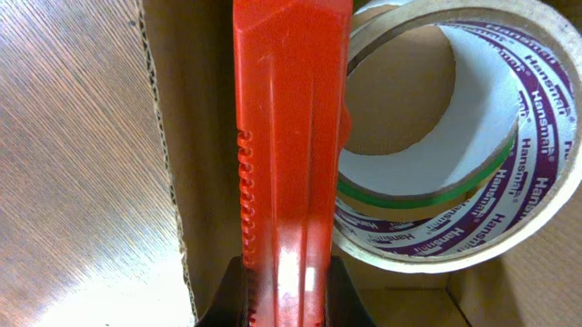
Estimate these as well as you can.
Q: Give me the depth of the spot at pixel (272, 195). Use millimetres. A rough figure will do. Say it as you would aloud.
A: Seventy millimetres
Q: Quick sanity check: the spot at pixel (507, 105) more than 200 millimetres out from the camera?
A: Nope
Q: Where along the depth axis is the spot at pixel (171, 229), counting from the camera in millimetres? A rough figure will do. Say it as you would aloud.
A: One hundred ninety millimetres
Q: Compare the spot at pixel (529, 156) with the spot at pixel (147, 272): which one is closer to the camera?
A: The spot at pixel (529, 156)
Q: dist the spot at pixel (529, 156) to the spot at pixel (272, 195) in millimetres? A rough figure will do. Say it as you would aloud.
A: Ninety-nine millimetres
